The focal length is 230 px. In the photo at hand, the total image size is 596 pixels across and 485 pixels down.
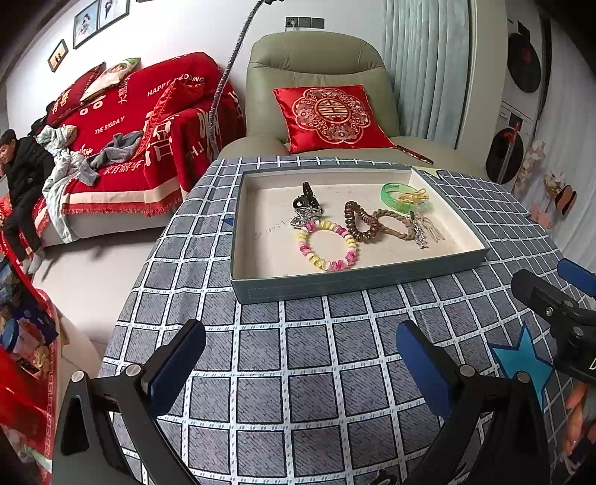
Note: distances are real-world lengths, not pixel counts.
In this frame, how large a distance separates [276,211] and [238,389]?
219mm

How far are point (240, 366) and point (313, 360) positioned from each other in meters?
0.058

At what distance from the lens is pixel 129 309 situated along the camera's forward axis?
0.618ft

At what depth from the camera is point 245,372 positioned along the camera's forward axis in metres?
0.158

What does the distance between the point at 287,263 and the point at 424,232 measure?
0.609 feet

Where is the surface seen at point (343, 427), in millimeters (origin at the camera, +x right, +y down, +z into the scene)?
(30, 121, 127)

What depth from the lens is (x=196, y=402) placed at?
0.448 ft

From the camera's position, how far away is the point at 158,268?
0.747 ft

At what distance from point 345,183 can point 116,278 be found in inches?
46.08

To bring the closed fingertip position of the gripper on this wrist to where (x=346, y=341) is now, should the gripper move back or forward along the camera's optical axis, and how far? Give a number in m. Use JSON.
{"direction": "forward", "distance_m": 0.046}

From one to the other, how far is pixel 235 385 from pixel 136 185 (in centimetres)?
93.9

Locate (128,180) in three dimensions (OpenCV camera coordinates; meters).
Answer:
(-0.721, -0.311, 0.729)

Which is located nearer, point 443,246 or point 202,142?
point 443,246

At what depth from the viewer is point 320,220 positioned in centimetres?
28.3

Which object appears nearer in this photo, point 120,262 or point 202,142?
point 202,142

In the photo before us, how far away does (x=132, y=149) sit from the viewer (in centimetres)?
77.4

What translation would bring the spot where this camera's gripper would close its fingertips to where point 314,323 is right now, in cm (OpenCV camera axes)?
(1.2, 2.3, 5.9)

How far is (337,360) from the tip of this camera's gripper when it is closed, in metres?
0.066

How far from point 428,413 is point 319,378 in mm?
94

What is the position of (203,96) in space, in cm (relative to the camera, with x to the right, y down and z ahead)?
(-55.0, -89.8, 99.0)

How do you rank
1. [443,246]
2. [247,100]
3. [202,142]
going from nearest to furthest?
[443,246] < [202,142] < [247,100]

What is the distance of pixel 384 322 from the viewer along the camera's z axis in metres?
0.188

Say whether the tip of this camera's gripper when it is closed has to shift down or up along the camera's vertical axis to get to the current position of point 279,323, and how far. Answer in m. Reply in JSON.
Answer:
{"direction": "down", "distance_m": 0.023}

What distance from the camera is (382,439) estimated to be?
0.117 m

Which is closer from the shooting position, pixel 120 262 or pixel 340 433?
pixel 340 433

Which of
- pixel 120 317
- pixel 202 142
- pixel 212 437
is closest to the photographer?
pixel 212 437

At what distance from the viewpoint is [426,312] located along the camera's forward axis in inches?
7.56
